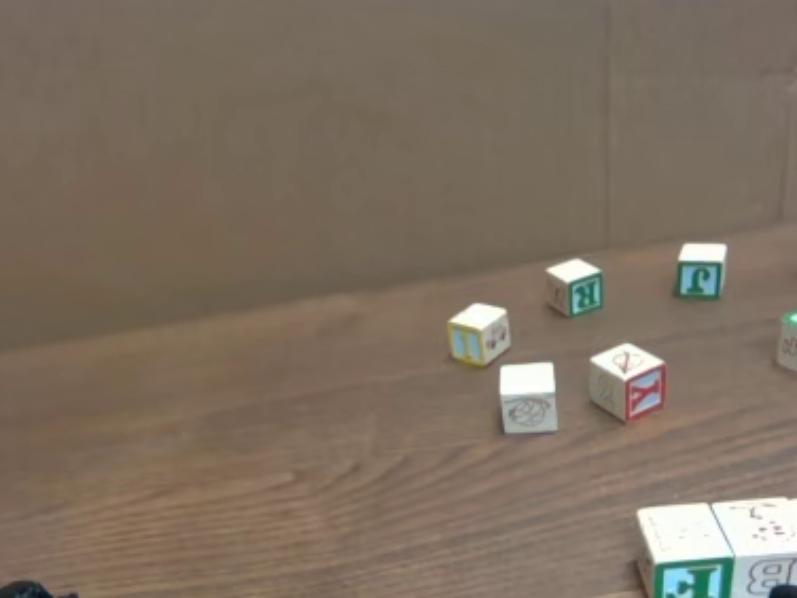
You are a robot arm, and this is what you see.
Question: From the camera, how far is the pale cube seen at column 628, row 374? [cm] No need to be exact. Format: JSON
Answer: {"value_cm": 38}

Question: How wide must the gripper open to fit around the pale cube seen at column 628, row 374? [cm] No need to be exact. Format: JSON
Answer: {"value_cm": 4}

